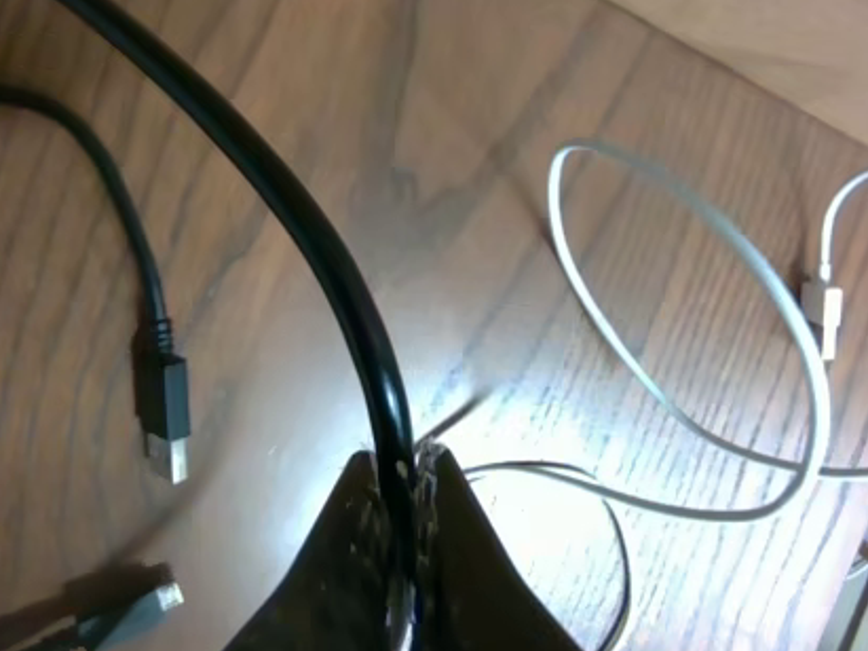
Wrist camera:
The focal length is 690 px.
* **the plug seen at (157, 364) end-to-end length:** 1.7 inches
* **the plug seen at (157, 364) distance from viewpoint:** 7.1 inches
